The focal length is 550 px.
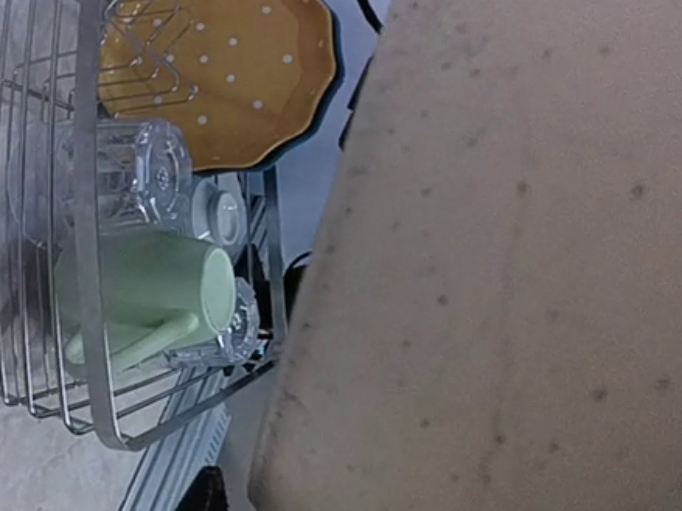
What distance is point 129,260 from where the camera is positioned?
0.309 meters

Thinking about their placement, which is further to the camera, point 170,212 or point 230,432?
point 230,432

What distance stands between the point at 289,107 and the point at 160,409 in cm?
30.5

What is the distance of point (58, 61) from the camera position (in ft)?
1.172

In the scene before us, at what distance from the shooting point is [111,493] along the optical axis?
1.303 ft

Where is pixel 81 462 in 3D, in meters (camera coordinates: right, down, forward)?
(-0.192, 0.161, 0.364)

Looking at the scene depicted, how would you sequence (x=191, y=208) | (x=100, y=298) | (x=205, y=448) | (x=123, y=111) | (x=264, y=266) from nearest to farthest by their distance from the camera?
(x=100, y=298)
(x=123, y=111)
(x=191, y=208)
(x=205, y=448)
(x=264, y=266)

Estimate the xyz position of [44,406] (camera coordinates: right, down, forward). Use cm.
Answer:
(-20.0, 10.7, 32.8)

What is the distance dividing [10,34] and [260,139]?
8.06 inches

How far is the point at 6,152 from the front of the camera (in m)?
0.308

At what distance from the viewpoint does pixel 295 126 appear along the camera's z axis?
1.373 feet

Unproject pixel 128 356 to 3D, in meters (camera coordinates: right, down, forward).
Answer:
(-0.120, 0.059, 0.293)

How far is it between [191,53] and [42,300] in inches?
8.75

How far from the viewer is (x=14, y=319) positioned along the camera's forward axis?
0.311 m

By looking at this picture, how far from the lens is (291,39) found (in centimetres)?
41.5

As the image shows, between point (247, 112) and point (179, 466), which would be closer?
point (247, 112)

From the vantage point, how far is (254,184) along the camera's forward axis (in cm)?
76.6

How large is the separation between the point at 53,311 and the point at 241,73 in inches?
9.04

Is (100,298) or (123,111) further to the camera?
(123,111)

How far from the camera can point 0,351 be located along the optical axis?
293 millimetres

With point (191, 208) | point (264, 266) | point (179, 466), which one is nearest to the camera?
point (191, 208)

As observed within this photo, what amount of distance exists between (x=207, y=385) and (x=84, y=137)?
16.43 inches

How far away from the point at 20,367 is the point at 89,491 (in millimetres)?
124
